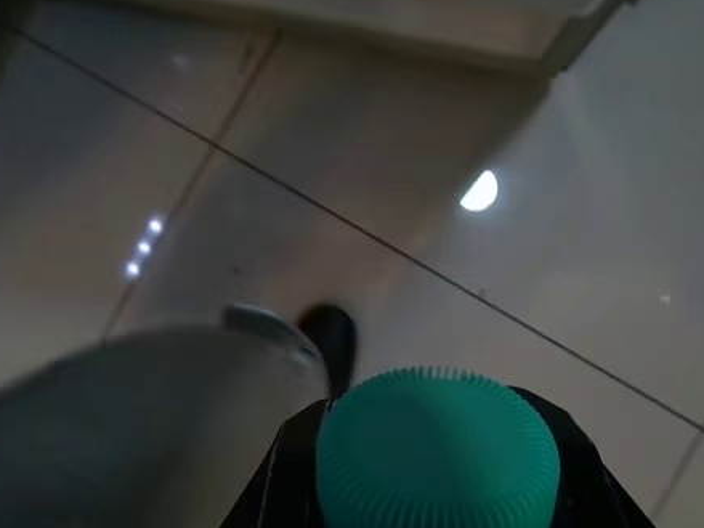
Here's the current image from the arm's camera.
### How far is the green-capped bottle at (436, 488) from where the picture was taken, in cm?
Roughly 6.9cm.

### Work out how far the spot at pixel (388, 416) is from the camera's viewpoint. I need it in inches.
3.1in.

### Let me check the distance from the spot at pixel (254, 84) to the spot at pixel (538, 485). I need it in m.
Around 0.651m.

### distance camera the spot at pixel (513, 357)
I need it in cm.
64.4cm.

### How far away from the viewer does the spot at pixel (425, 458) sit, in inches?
The camera is 2.8in from the spot at pixel (425, 458).

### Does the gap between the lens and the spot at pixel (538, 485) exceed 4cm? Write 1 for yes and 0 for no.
1

